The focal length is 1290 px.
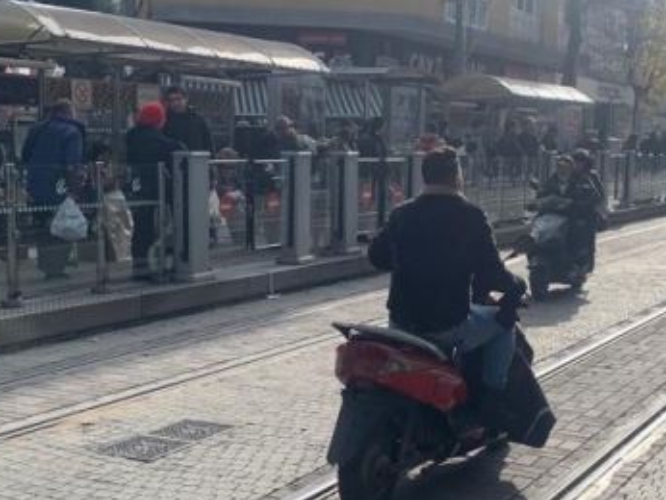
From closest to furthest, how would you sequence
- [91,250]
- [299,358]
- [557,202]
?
[299,358]
[91,250]
[557,202]

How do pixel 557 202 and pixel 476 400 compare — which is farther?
pixel 557 202

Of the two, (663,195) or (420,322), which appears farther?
(663,195)

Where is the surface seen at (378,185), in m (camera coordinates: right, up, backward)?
(0.62, 0.88, -17.67)

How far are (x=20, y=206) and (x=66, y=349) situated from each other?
1420 millimetres

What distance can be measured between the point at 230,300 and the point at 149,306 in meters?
1.55

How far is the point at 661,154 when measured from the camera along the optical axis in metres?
32.0

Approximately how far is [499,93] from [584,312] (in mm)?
15898

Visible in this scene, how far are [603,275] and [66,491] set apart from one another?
37.4 feet

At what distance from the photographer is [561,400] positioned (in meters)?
8.58

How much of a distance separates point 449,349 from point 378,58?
3002cm

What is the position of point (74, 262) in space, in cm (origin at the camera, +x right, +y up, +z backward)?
(-239, -12, -1200)

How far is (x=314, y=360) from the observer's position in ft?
33.6

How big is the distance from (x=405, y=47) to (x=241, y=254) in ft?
78.8

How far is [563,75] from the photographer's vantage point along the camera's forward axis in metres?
48.6

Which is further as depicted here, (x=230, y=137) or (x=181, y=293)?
(x=230, y=137)

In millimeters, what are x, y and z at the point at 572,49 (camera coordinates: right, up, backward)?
(8379, 7027, -44814)

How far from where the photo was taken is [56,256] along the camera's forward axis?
38.8 ft

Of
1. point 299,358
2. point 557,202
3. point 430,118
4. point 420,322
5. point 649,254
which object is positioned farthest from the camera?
point 430,118

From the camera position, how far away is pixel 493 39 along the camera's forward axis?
42.1 m

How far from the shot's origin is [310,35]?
35.4 meters

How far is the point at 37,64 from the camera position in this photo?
730 inches

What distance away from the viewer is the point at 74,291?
12023 millimetres
